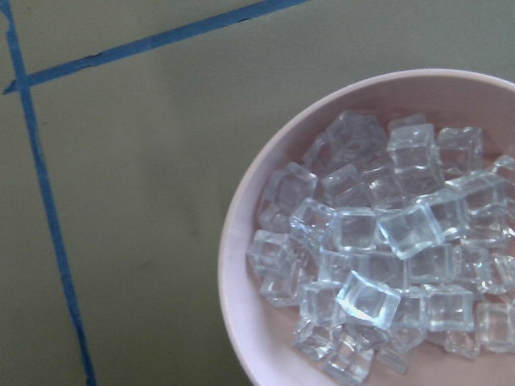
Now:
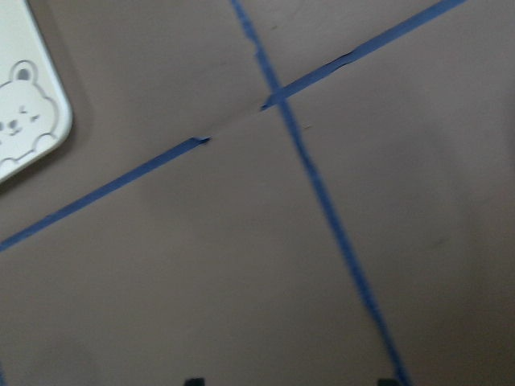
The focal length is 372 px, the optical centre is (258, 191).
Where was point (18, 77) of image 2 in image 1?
out of view
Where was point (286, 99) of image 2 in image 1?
[29, 88]
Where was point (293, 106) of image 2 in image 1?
[34, 97]
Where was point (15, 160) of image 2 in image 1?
out of view
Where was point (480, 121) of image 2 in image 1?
[201, 153]
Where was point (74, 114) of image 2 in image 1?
out of view
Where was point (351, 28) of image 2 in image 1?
[101, 28]
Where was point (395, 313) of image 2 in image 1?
[95, 325]
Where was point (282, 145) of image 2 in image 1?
[18, 136]
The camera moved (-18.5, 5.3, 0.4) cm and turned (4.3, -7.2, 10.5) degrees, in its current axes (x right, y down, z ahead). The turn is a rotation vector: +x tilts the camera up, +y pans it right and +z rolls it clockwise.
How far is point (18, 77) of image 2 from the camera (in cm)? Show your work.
Same point in image 1: out of view, so can't triangulate
Depth by eye ≈ 39.8 cm
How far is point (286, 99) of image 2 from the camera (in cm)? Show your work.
Same point in image 1: (29, 88)
Lens distortion: small
With the camera's turn undone = (29, 88) rotated by (-4.3, 7.2, -10.5) degrees = (80, 159)
Disparity in x = 80 - 286 = -206 px
Pixels from centre = 80 - 258 = -178 px
Depth = (focal length · move right - pixels from centre · move ahead) / disparity = (372 · (-18.5) - (-178) · 0.4) / (-206) = (-6882 - (-71.2)) / (-206) = -6810.8 / (-206) = 33.1 cm
